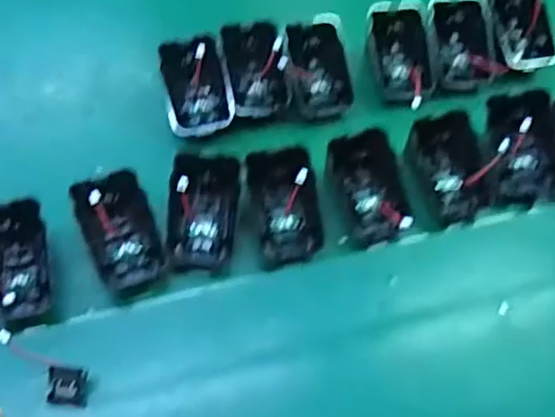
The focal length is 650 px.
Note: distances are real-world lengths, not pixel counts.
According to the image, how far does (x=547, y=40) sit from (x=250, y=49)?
0.226 meters

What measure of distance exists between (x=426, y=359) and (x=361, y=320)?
0.044 meters

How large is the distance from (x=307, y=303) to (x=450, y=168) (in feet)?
0.462

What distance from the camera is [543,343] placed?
382 millimetres

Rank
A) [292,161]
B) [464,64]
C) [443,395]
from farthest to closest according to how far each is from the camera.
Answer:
[464,64]
[292,161]
[443,395]

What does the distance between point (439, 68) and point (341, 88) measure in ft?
0.252

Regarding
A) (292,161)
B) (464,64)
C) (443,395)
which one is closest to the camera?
(443,395)

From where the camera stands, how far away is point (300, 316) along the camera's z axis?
0.394 metres

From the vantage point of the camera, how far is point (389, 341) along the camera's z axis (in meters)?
0.389

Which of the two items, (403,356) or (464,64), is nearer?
(403,356)

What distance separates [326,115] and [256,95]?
0.054 metres

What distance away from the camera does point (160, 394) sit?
36.7 centimetres

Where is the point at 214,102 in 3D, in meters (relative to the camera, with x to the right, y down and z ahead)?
(-0.045, -0.075, 0.462)

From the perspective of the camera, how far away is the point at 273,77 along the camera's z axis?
0.468 metres

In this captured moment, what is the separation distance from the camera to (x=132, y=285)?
0.397 metres

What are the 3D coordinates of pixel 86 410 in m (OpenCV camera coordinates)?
(-0.107, 0.112, 0.353)

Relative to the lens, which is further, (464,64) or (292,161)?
(464,64)

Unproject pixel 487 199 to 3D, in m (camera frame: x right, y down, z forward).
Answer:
(0.140, -0.006, 0.439)

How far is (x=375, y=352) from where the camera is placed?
0.387 metres

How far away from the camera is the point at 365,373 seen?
381 mm

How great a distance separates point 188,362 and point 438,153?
222 millimetres

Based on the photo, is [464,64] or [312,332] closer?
[312,332]

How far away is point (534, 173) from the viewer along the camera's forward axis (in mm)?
453
